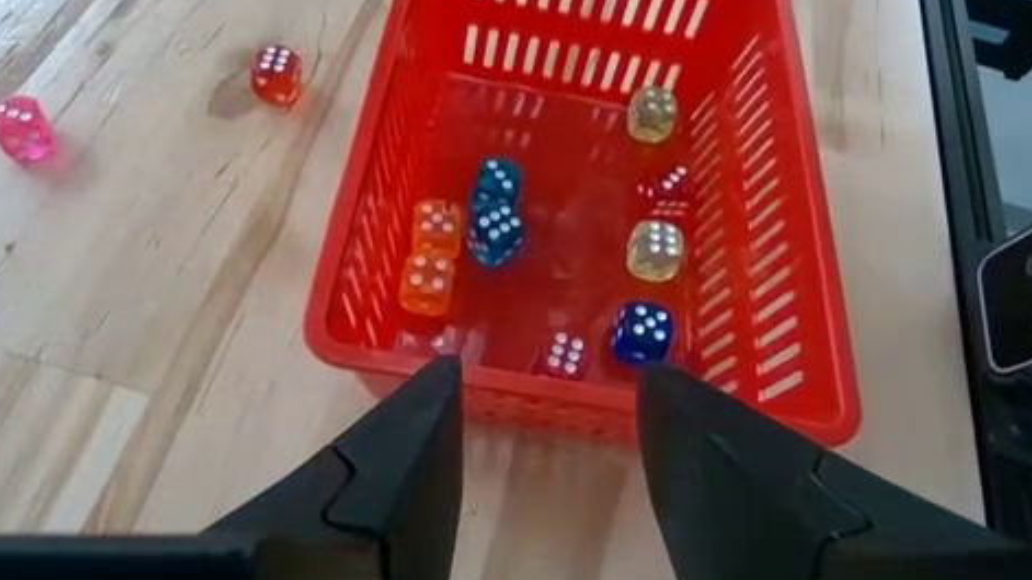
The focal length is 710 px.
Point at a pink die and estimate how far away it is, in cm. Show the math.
Position in the image: (20, 128)
Edge pixels: (7, 100), (38, 162)
Span in the image = √((38 − 7)² + (162 − 100)²) = 69 px
Real span ≈ 1.9 cm
Distance = focal length × real span ÷ span in the image = 710 × 1.9 ÷ 69 = 19.6 cm
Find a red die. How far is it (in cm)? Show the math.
Position in the image: (279, 75)
Edge pixels: (277, 47), (277, 106)
Span in the image = 106 − 47 = 59 px
Real span ≈ 1.9 cm
Distance = focal length × real span ÷ span in the image = 710 × 1.9 ÷ 59 = 22.9 cm
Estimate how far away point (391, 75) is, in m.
0.177
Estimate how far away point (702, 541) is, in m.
0.080
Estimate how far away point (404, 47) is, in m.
0.189
